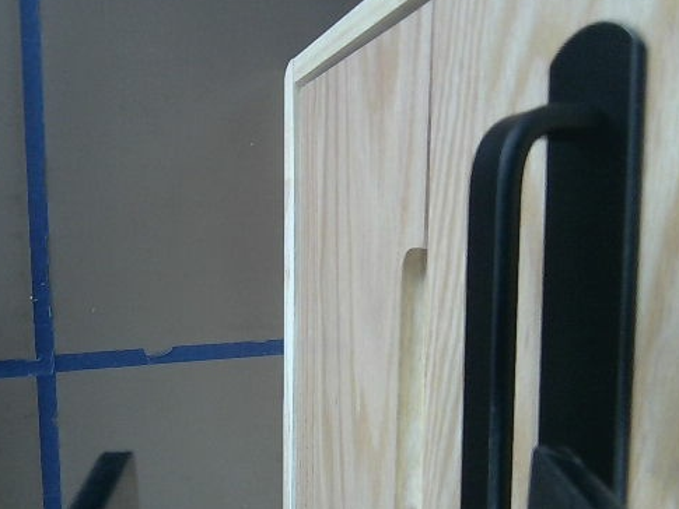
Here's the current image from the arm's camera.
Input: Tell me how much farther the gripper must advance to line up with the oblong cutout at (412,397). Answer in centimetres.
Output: 10.6 centimeters more.
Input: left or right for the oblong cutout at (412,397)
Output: From what I can see, right.
